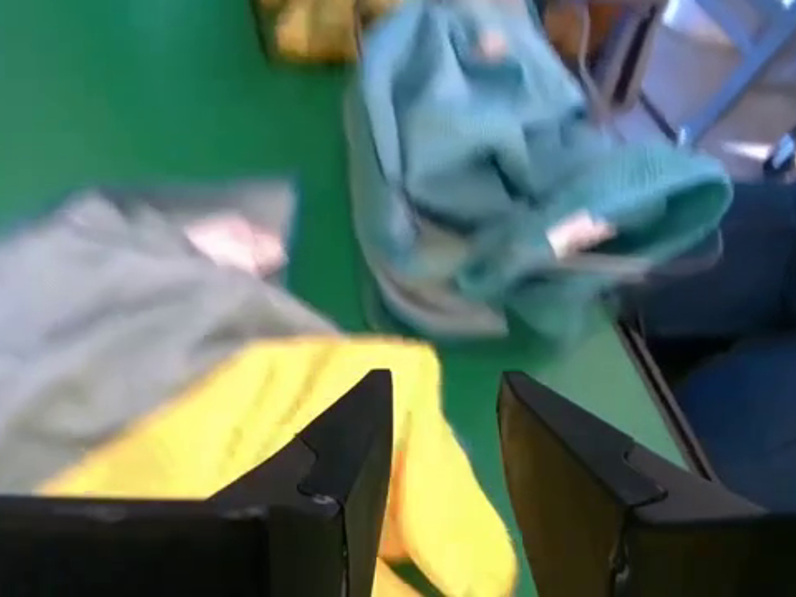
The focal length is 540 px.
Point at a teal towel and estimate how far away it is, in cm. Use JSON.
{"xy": [485, 165], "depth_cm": 26.8}
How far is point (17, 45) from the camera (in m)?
0.36
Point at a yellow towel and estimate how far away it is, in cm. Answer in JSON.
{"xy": [231, 422], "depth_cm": 22.8}
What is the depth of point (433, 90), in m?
0.28
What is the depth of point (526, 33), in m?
0.34
